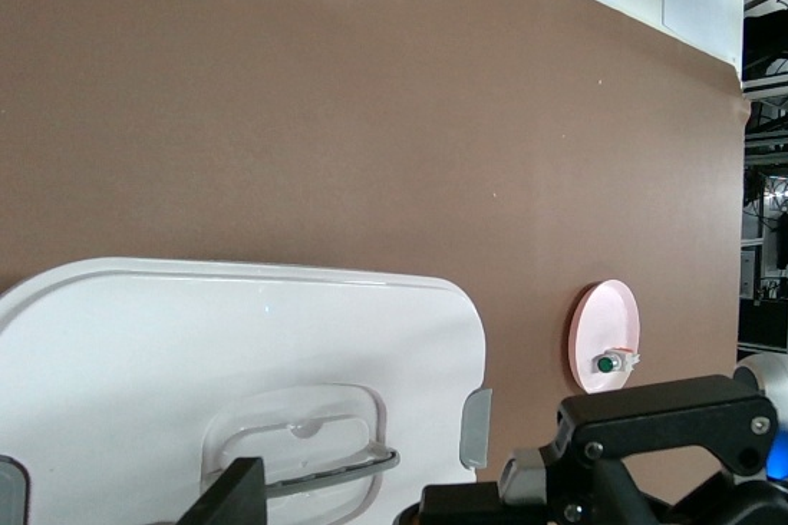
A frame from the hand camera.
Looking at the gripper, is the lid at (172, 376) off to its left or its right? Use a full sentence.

To bring the tool in line with the lid at (172, 376), nudge it left.

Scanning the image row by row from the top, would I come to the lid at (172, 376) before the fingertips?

Yes.

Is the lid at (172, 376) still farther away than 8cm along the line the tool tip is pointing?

Yes.

